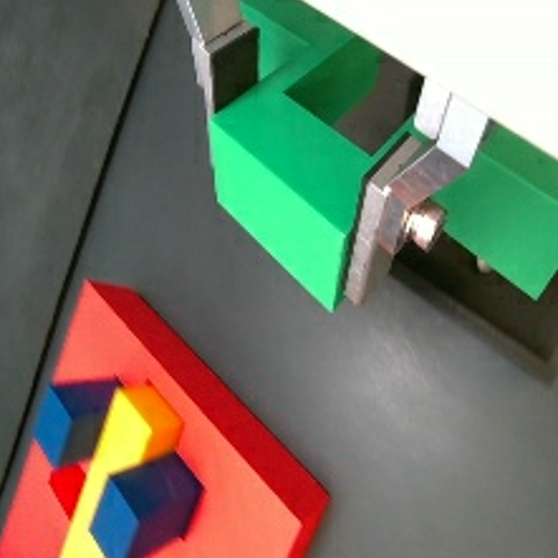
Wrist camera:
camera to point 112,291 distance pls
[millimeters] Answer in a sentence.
It's about 338 millimeters away.
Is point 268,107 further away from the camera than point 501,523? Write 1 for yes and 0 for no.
0
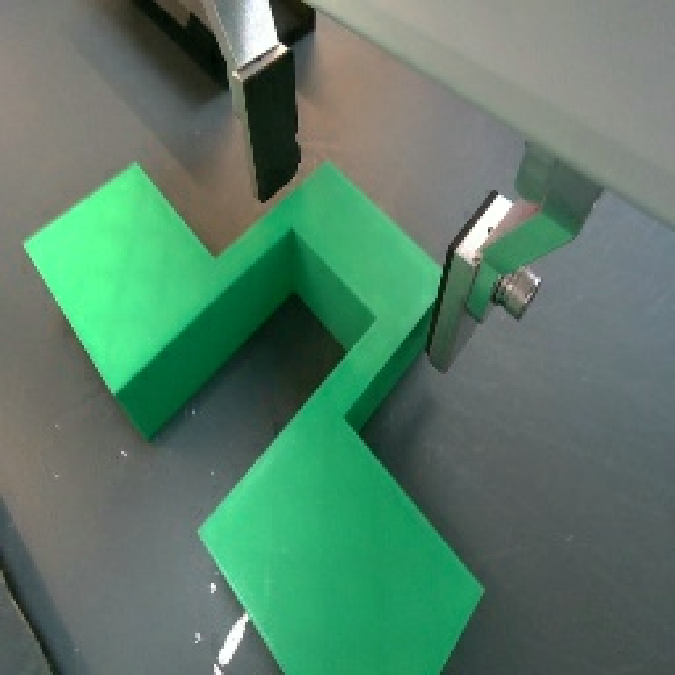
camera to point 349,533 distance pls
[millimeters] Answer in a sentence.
It's about 108 millimeters away.
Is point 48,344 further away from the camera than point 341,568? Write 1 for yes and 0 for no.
1
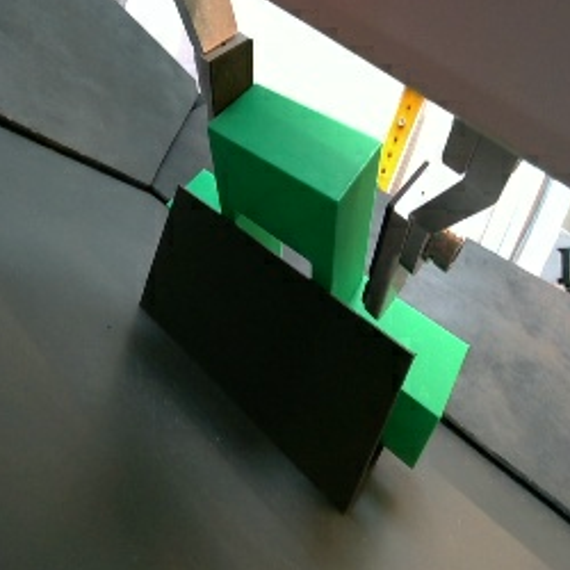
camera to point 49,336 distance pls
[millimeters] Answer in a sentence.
It's about 114 millimeters away.
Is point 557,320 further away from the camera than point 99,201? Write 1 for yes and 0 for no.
1
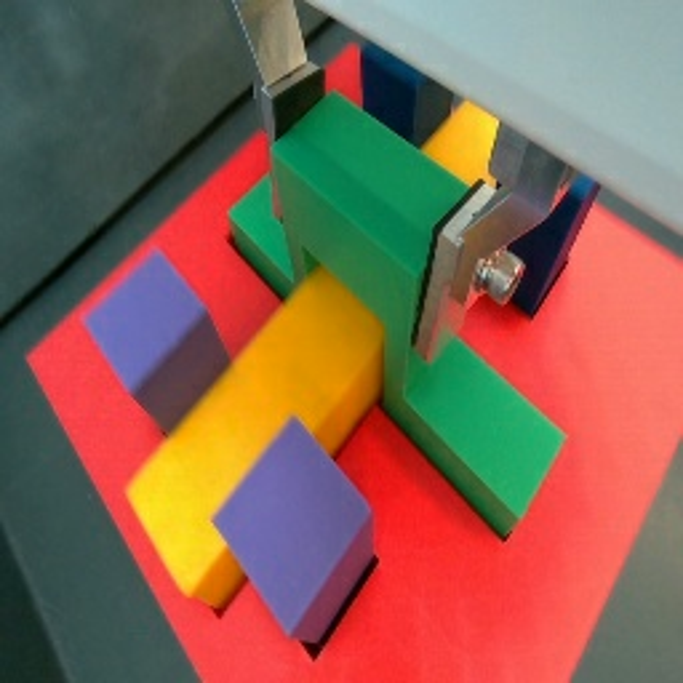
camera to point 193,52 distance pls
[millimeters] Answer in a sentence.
It's about 310 millimeters away.
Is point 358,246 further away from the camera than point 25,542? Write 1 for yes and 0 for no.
0
